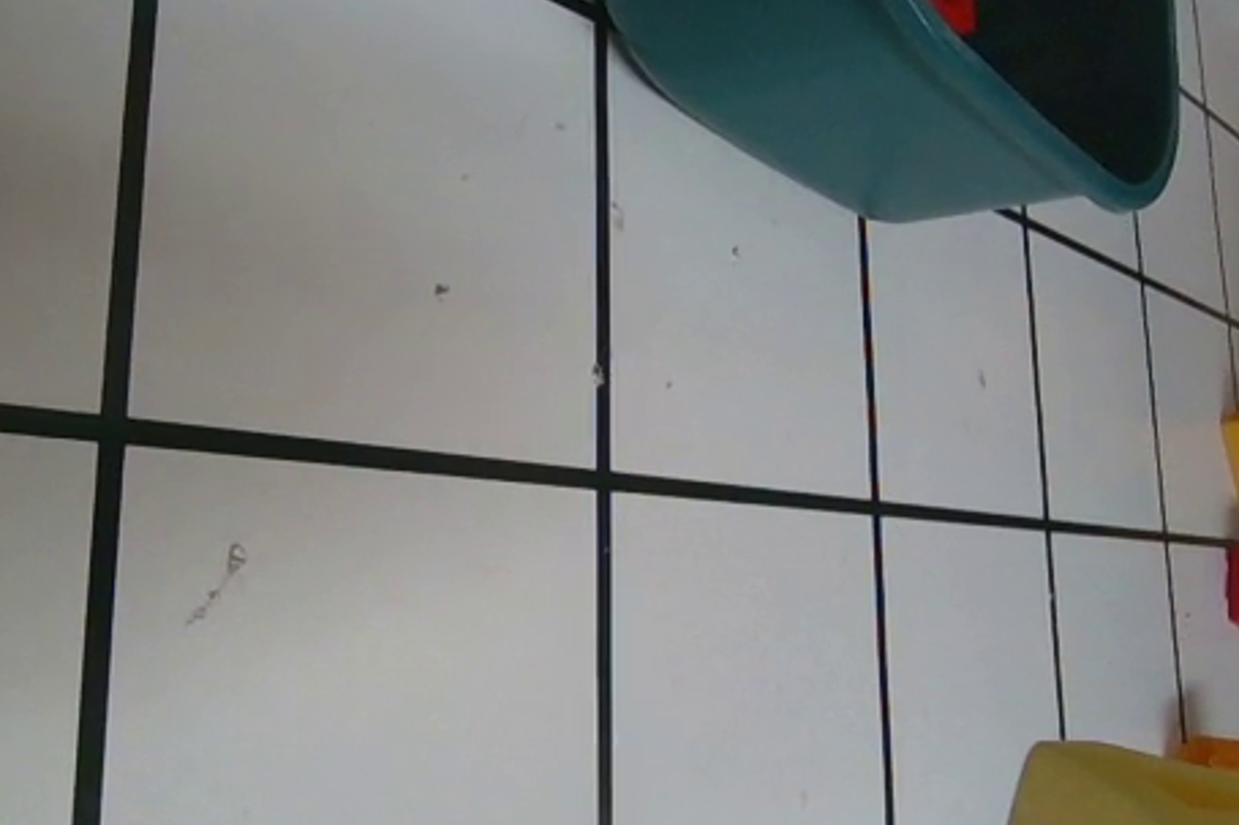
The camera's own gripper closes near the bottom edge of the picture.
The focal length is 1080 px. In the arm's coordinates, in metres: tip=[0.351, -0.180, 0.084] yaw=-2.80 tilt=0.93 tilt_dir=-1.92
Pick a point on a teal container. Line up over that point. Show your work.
Teal container: pixel (771, 12)
Spot straight below the gripper: (131, 727)
Error right in the picture: about 0.092 m
Error up in the picture: about 0.123 m
Picture right, in the arm's axes = (cos(yaw), sin(yaw)) = (cos(-2.80), sin(-2.80)) = (-0.942, -0.335)
Picture up, in the arm's axes = (-sin(yaw), cos(yaw)) = (0.335, -0.942)
Move = error right * picture right + error up * picture up = 0.092 * (-0.942, -0.335) + 0.123 * (0.335, -0.942) = (-0.045, -0.147) m
Target = tip + move = (0.351, -0.180) + (-0.045, -0.147) = (0.306, -0.327) m
Distance to move = sqrt((-0.045)^2 + (-0.147)^2) = 0.154 m
Lined up already (within 0.02 m)? 0.154 >= 0.02, so no
